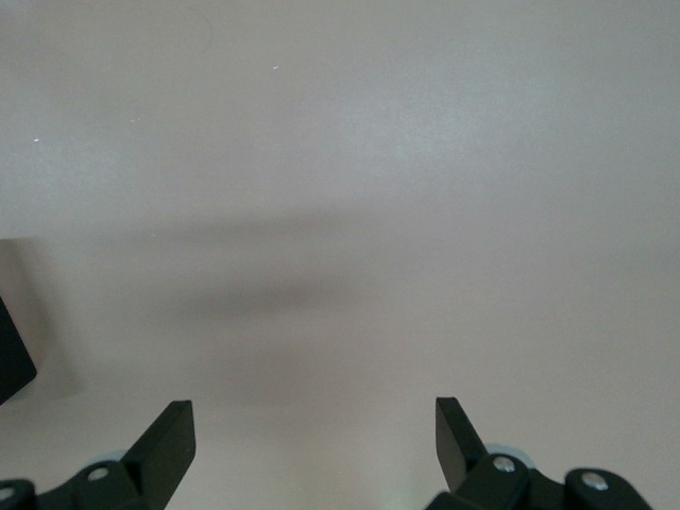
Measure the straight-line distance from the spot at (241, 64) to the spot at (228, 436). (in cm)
Looks like 54.2 cm.
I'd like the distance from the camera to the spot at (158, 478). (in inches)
Around 4.8 in.
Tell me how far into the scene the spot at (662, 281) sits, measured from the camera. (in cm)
Estimated at 56.2 cm.
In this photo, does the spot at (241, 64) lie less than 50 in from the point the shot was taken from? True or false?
True.
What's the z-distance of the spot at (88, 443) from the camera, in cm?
About 65.0 cm.
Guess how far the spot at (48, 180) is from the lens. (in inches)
Its depth is about 22.3 in.
